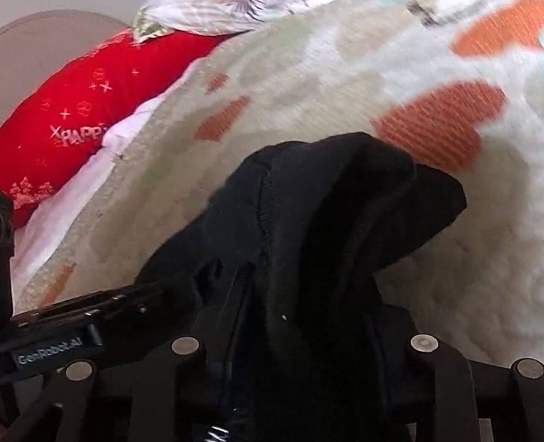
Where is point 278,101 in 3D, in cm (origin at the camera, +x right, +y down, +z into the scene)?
(0.6, -12.8, 37.7)

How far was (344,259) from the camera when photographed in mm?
100

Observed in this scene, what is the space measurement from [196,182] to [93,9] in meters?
1.824

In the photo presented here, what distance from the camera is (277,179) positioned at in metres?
0.123

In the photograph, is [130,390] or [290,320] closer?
[130,390]

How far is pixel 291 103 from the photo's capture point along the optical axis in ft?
1.172

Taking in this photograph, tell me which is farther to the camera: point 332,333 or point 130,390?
point 332,333

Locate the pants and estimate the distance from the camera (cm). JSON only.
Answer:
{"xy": [322, 224], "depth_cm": 10.5}

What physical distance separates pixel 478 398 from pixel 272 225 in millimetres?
77

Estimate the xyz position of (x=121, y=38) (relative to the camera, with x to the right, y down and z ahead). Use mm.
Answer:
(-400, -456, 796)

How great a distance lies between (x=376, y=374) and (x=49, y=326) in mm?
135

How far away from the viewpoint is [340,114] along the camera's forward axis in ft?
0.941

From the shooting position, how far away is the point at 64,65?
144.7cm

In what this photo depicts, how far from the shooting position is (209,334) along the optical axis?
8.6 centimetres

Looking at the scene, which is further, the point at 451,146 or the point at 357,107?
the point at 357,107

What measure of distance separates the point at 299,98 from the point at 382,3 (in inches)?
7.98

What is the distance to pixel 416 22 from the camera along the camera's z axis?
31.2cm

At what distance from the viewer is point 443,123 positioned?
208 mm
